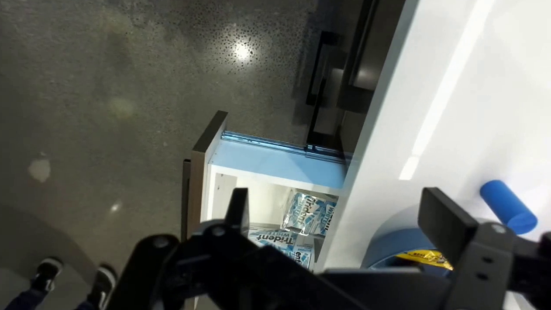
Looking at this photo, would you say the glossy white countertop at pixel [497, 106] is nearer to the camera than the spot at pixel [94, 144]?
yes
